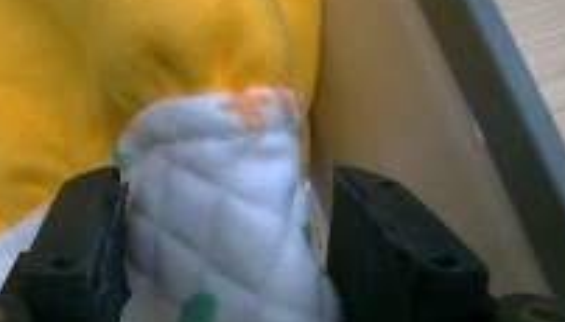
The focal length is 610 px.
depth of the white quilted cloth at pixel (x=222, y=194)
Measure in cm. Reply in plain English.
I'd estimate 8.5 cm.
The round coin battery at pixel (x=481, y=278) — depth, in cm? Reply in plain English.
I can't spot any round coin battery.
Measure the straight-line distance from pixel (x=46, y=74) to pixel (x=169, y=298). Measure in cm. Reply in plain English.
It's about 5.6 cm.
